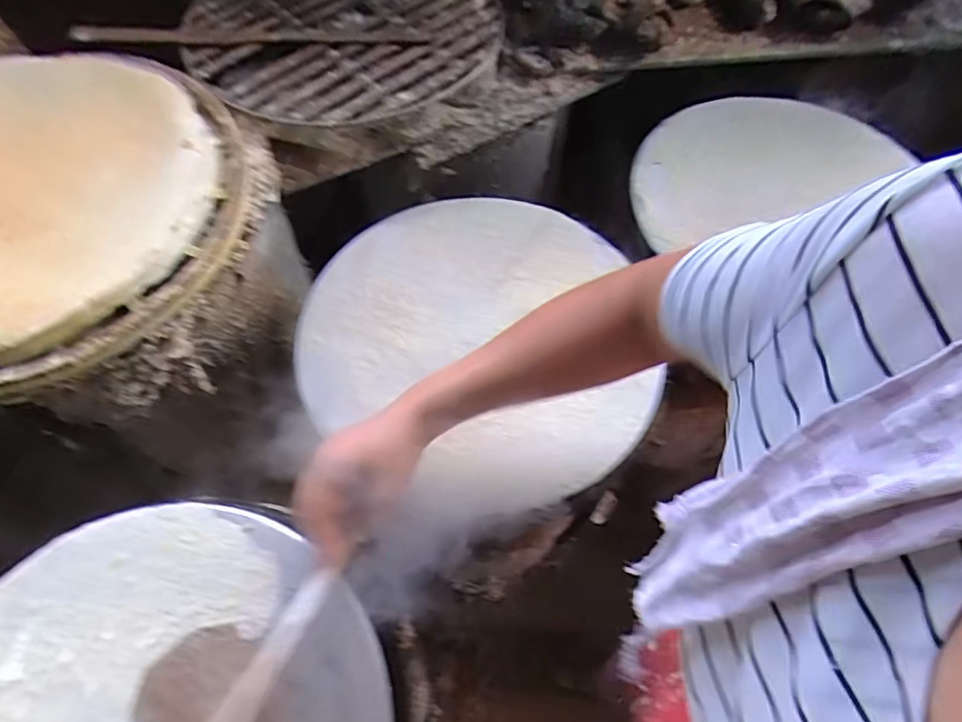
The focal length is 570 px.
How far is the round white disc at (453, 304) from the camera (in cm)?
58.1
